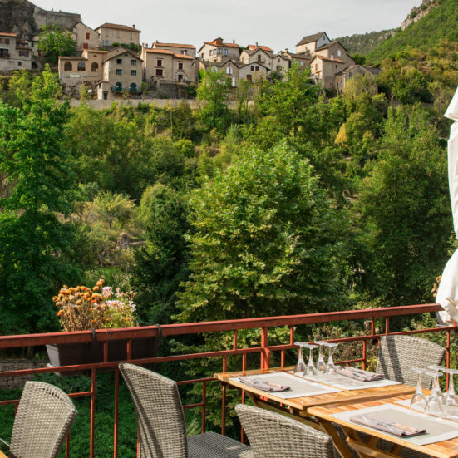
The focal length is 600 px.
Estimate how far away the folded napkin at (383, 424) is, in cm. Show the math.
Endpoints: (350, 416), (420, 434)
Physical size ≈ 30.5 cm
Apparent size = √((420 − 350)² + (434 − 416)²) = 72 px
Distance from the camera = focal length × physical size ÷ apparent size = 600 × 30.5 ÷ 72 = 254.2 cm
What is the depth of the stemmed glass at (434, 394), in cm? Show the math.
Endpoints: (436, 368), (434, 414)
Physical size ≈ 21.9 cm
Apparent size = √((436 − 434)² + (414 − 368)²) = 46 px
Distance from the camera = focal length × physical size ÷ apparent size = 600 × 21.9 ÷ 46 = 285.7 cm
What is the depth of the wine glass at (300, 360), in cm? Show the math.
Endpoints: (300, 342), (300, 375)
Physical size ≈ 19.3 cm
Apparent size = 375 − 342 = 33 px
Distance from the camera = focal length × physical size ÷ apparent size = 600 × 19.3 ÷ 33 = 350.9 cm
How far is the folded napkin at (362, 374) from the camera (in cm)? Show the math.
Endpoints: (335, 367), (383, 378)
Physical size ≈ 28.8 cm
Apparent size = √((383 − 335)² + (378 − 367)²) = 49 px
Distance from the camera = focal length × physical size ÷ apparent size = 600 × 28.8 ÷ 49 = 352.7 cm
